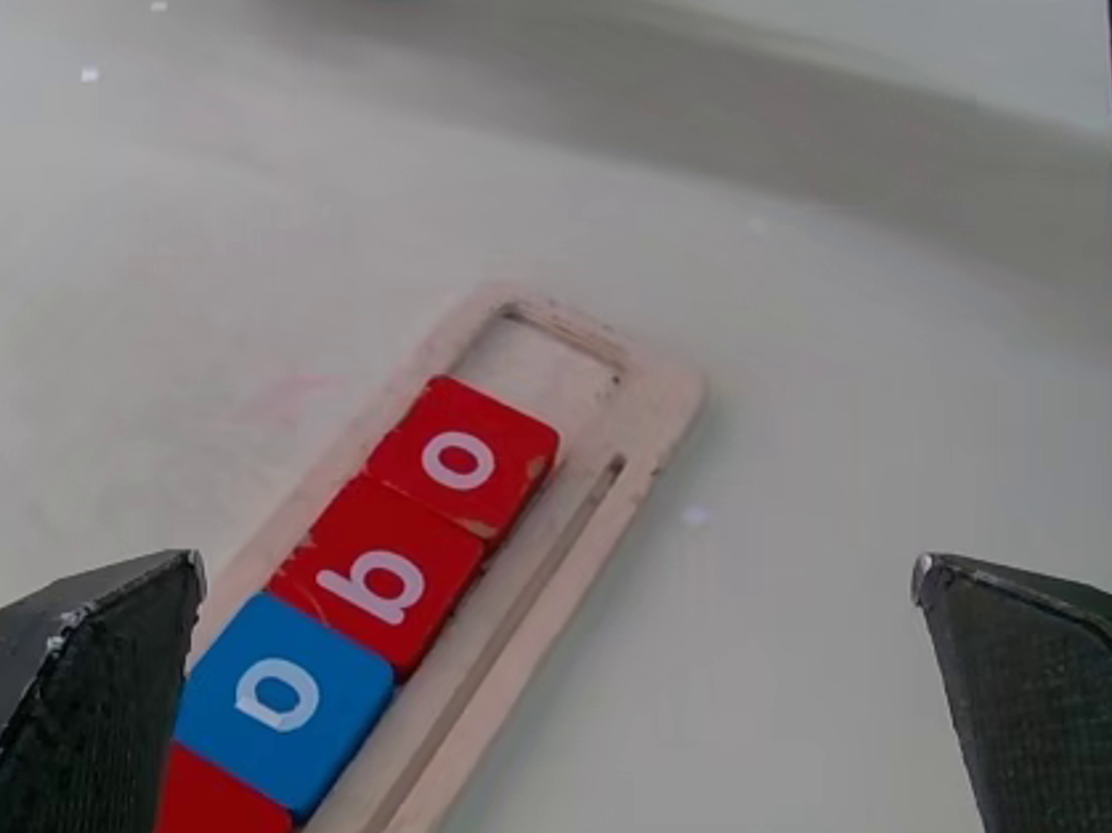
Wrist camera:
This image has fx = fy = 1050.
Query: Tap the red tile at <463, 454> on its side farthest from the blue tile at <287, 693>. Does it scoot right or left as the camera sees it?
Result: left
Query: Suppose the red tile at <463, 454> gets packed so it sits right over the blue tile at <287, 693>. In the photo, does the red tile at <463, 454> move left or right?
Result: left
